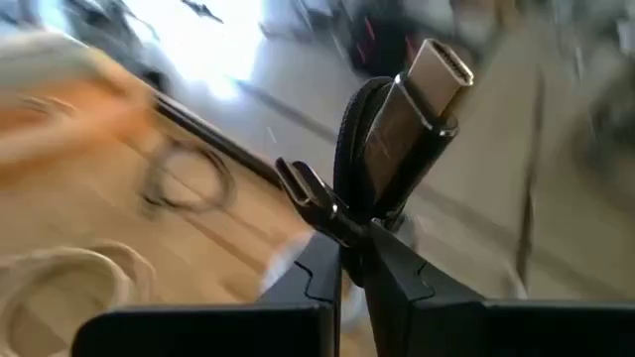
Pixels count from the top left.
From the camera's point of view, how much farther is the spot at pixel (73, 129) than the spot at pixel (359, 235)?
Options: 86 mm | 770 mm | 178 mm | 370 mm
=> 370 mm
What's the depth of the spot at pixel (560, 224) in this frame?
Options: 13545 mm | 2183 mm | 4012 mm | 7372 mm
=> 2183 mm
Nearer to camera: the spot at pixel (487, 89), or the spot at pixel (19, 268)?
Options: the spot at pixel (487, 89) | the spot at pixel (19, 268)
=> the spot at pixel (19, 268)
